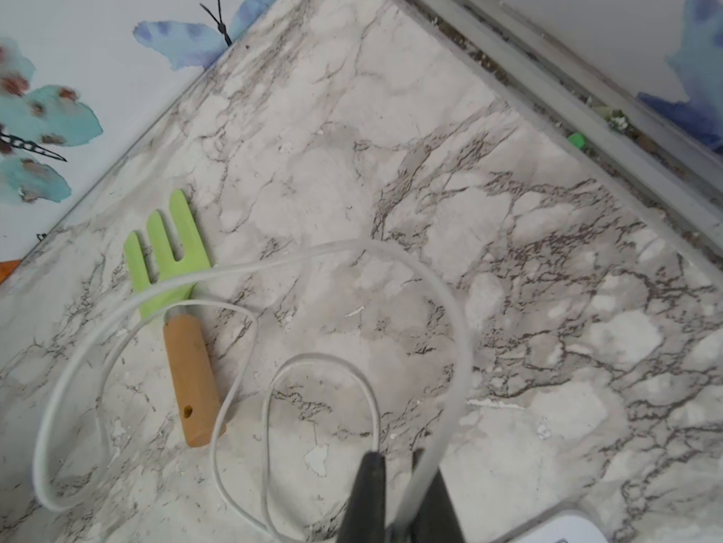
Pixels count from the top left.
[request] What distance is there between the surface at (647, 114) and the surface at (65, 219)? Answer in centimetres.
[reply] Around 50.7 centimetres.
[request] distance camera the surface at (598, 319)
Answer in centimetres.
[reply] Around 17.5 centimetres.
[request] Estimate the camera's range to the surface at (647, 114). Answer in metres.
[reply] Around 0.226 metres.
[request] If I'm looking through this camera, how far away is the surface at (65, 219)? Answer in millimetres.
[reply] Around 382 millimetres.
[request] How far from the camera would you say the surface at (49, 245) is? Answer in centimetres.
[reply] Around 38.0 centimetres.
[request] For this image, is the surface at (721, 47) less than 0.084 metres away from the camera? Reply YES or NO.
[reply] NO.
